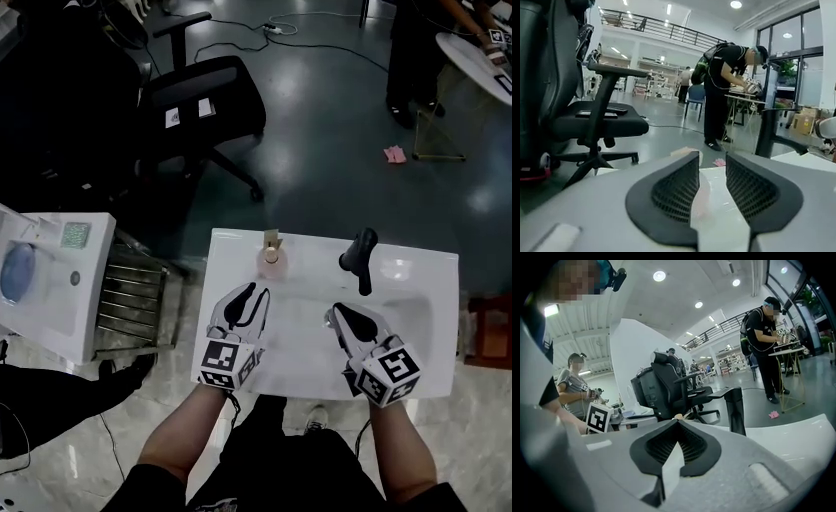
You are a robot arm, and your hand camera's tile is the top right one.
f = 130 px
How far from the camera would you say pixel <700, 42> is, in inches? approx. 183.8 inches
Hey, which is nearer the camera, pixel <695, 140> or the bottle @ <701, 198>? the bottle @ <701, 198>
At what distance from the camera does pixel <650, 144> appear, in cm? approx. 142.6 centimeters
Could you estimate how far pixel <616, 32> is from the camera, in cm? approx. 408.9 centimeters
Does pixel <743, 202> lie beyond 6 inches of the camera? no
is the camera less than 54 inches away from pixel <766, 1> no
